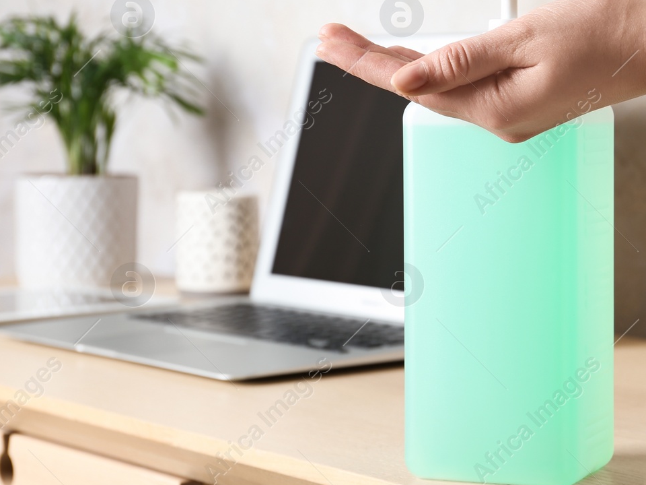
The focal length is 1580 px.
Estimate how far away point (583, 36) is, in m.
0.723
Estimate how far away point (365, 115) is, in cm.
123.2
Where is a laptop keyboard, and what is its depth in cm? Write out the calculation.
Location: (283, 326)
Edge pixels: (130, 315), (402, 337)
Size in pixels = sqrt((402 - 130)^2 + (337 - 315)^2) = 273 px
True size: about 19.4 cm
Depth = focal length * true size / size in pixels = 1580 * 19.4 / 273 = 112.3 cm
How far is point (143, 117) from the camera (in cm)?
163.6
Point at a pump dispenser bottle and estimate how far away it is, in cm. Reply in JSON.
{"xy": [506, 285], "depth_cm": 76.2}
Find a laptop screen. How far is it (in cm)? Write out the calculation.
Location: (346, 186)
Edge pixels: (339, 281), (352, 76)
Size in pixels = sqrt((352 - 339)^2 + (281 - 76)^2) = 205 px
True size: about 16.0 cm
Depth = focal length * true size / size in pixels = 1580 * 16.0 / 205 = 123.3 cm
